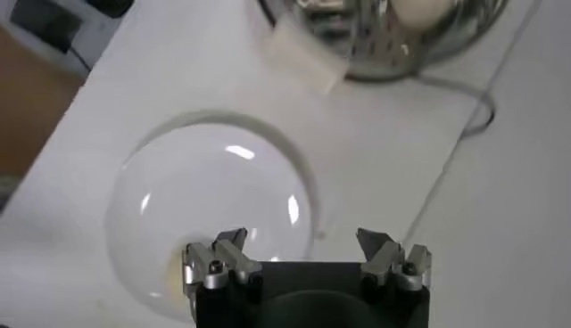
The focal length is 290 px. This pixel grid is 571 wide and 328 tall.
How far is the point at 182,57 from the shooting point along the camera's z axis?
0.451m

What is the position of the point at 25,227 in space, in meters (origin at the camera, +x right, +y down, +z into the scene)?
(-0.385, 0.091, 0.424)

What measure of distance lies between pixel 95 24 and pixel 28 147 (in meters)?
0.525

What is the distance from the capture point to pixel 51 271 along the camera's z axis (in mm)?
435

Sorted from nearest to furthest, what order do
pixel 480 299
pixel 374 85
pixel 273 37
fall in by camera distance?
pixel 273 37, pixel 480 299, pixel 374 85

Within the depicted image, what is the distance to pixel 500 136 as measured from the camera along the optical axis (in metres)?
0.475

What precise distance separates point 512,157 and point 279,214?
0.365 metres

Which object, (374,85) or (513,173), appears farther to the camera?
(374,85)

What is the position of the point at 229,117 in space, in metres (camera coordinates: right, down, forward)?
(-0.095, -0.077, 0.470)

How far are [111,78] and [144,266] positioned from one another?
0.949 ft

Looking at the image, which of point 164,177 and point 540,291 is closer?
point 540,291

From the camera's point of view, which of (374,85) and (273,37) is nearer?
(273,37)

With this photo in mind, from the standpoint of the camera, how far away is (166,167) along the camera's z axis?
0.448 meters

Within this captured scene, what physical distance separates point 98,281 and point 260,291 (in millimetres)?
434

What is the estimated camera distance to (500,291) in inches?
13.60

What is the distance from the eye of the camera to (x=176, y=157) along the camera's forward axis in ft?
1.472

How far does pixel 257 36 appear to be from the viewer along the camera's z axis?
1.539 ft

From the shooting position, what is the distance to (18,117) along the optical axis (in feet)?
3.311

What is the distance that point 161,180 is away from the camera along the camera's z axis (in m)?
0.450

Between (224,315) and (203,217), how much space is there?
36.1 centimetres

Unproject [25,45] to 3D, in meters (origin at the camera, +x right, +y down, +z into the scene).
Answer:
(-0.761, -0.348, 0.839)

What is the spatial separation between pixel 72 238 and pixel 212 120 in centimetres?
27.5

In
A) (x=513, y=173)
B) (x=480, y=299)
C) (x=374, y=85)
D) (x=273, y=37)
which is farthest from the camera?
(x=374, y=85)
